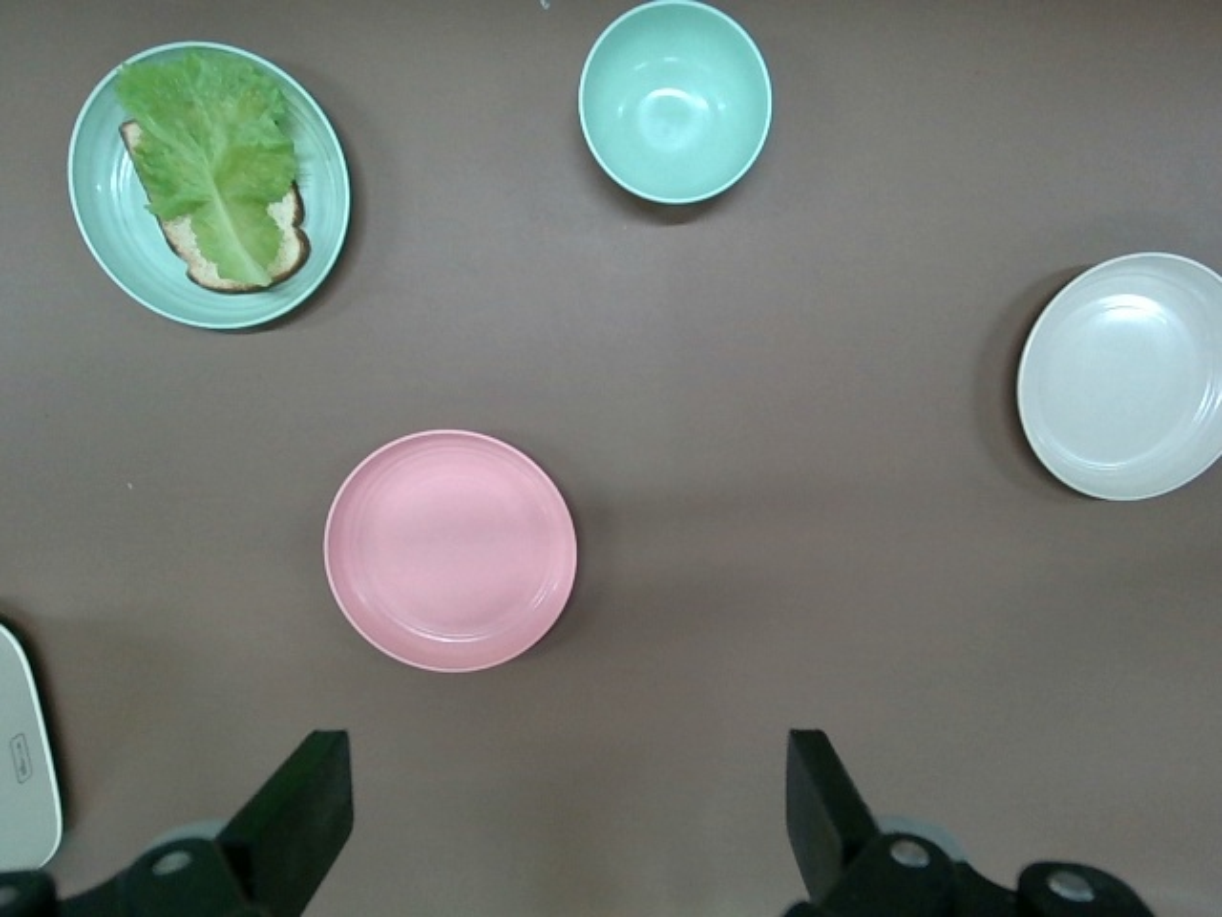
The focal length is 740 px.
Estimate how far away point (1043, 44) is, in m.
0.564
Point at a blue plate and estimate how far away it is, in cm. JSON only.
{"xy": [121, 230], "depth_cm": 55.0}
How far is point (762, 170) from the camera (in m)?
0.570
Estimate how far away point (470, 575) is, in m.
0.608
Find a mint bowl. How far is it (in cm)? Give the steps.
Location: (676, 86)
Edges: (579, 102), (770, 102)
Apparent span = 770 - 579 = 191 px
Real span ≈ 13.8 cm
Depth = focal length * real span / apparent span = 740 * 13.8 / 191 = 53.5 cm
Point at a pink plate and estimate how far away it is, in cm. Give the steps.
Location: (451, 539)
Edges: (325, 551), (575, 551)
Apparent span = 575 - 325 = 250 px
Real span ≈ 19.7 cm
Depth = focal length * real span / apparent span = 740 * 19.7 / 250 = 58.3 cm
